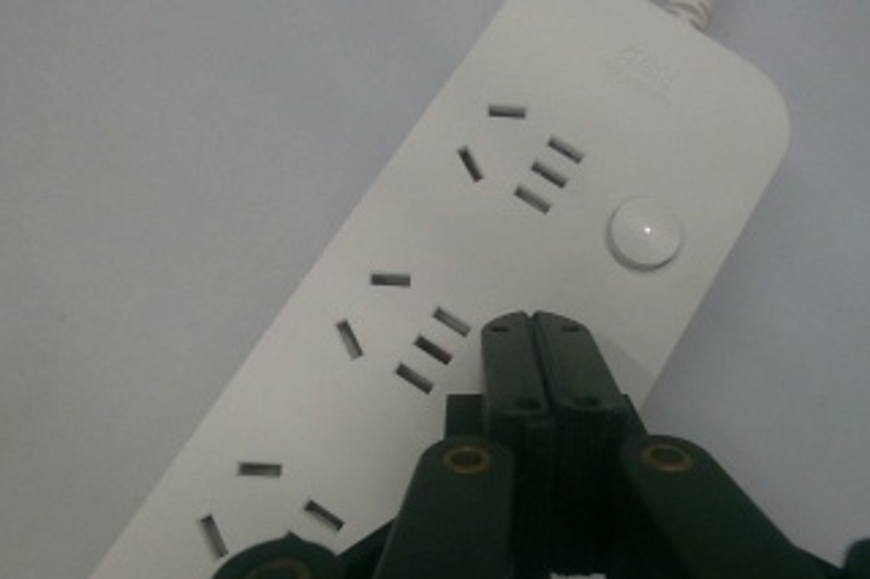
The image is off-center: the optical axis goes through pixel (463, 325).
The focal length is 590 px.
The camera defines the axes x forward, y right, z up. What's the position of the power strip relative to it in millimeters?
(117, 20, 26)
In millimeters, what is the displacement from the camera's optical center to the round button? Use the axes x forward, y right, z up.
(115, 35, 18)
